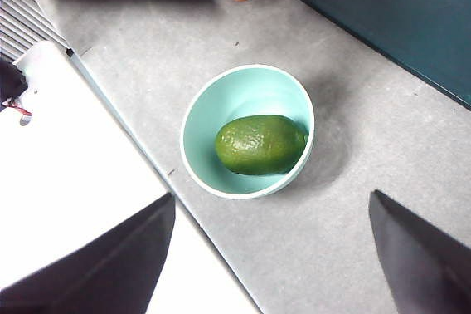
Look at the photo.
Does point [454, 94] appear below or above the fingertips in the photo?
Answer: Above.
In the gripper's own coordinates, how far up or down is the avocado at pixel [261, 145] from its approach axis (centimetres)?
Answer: Down: 6.4 cm.
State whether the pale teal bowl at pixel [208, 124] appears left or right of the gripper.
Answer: Left.
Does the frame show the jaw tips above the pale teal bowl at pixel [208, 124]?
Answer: No.
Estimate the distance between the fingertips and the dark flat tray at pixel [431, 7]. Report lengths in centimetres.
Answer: 31.9 cm.
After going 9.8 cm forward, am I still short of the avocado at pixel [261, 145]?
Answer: Yes.
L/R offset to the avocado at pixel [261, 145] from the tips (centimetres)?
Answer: Left: 0.9 cm.
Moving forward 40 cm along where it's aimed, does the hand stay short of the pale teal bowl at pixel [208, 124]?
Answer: No.
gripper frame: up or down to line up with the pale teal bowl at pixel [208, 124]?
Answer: Down.
